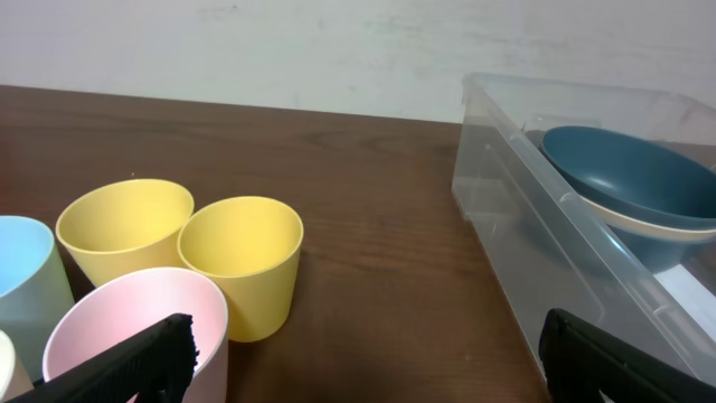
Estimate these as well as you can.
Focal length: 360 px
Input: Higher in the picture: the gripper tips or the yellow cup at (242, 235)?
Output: the yellow cup at (242, 235)
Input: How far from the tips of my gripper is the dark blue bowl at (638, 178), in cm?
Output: 43.6
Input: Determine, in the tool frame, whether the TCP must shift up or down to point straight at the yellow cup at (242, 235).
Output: down
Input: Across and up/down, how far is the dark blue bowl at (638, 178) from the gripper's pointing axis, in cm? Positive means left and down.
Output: -30.7, 7.9
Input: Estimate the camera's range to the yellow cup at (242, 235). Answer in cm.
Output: 27.4
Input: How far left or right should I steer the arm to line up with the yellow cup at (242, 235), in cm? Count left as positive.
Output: 8.9
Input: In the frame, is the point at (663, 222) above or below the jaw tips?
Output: above
